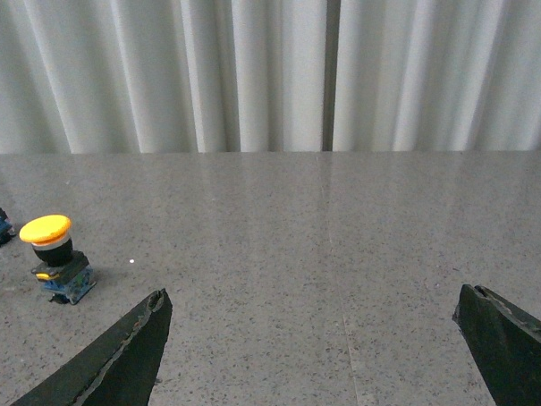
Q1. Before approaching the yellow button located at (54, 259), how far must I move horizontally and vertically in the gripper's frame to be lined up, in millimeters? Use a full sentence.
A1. The sideways and vertical offset from the gripper's axis to the yellow button located at (54, 259) is 200 mm to the left and 115 mm down.

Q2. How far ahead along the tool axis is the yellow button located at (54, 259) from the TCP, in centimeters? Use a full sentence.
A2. The forward distance from the fingertips along the approach axis to the yellow button located at (54, 259) is 17.1 cm.

